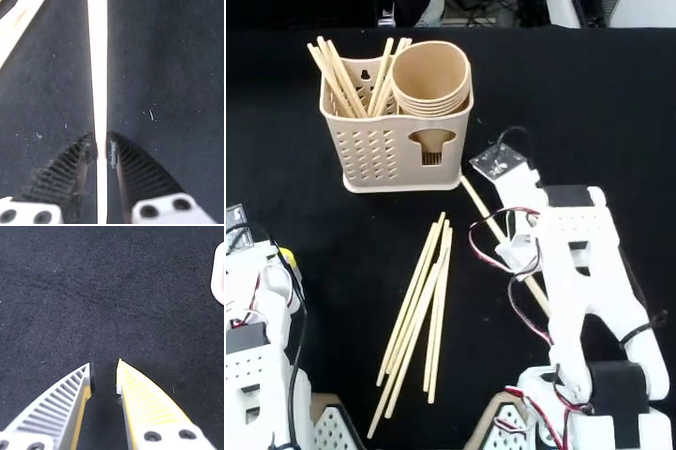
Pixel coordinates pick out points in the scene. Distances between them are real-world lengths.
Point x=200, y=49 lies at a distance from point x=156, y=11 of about 38 millimeters.
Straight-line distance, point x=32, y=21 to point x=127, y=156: 98 millimeters.
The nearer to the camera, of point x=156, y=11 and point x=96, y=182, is point x=156, y=11.
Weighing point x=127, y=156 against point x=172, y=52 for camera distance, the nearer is point x=127, y=156.
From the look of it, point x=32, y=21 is 130 millimeters from the camera.
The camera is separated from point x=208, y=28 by 132 millimeters.
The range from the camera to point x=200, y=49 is 138 millimeters.
